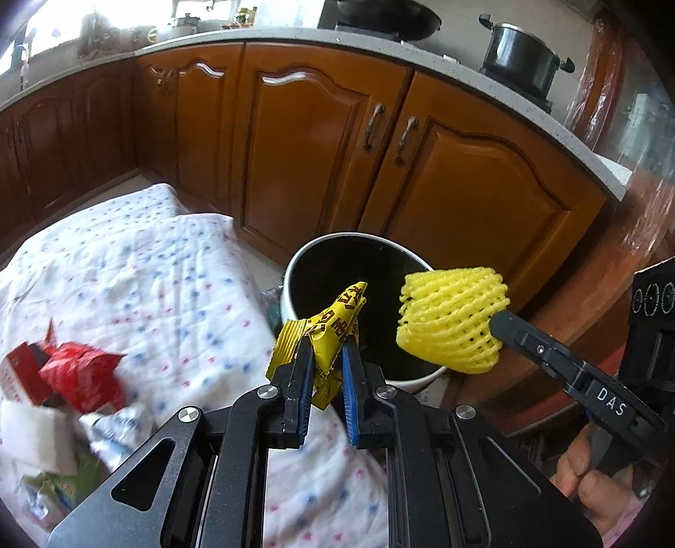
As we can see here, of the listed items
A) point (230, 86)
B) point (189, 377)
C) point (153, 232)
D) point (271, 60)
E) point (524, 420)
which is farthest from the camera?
point (230, 86)

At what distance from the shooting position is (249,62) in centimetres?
49.3

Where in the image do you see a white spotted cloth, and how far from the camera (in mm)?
(139,269), 244 mm

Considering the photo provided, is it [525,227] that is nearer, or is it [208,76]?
[525,227]

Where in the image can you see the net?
(454, 316)

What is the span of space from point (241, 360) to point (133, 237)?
0.740 feet

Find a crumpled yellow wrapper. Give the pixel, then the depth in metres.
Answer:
[333,326], 0.117 metres

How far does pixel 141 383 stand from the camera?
169mm

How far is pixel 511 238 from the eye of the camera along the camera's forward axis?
0.428 m

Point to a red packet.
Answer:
(80, 374)

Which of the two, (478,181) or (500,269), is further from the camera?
(500,269)

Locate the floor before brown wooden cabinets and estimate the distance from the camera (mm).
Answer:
(295, 139), 577 mm

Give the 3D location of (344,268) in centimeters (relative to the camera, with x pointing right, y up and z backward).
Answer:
(2.6, 1.1, -34.5)

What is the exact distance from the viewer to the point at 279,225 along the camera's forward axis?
30.68 inches

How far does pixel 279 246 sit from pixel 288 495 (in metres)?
0.752

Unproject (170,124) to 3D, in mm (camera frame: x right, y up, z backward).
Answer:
(-634, 627, -798)

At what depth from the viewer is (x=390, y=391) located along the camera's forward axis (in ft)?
0.252

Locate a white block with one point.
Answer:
[30,434]

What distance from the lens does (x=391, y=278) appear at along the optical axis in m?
0.353

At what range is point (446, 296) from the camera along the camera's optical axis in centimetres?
16.0

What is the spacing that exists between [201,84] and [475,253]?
943 millimetres

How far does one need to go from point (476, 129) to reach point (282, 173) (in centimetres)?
49.5

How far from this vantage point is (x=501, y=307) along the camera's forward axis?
0.138 metres
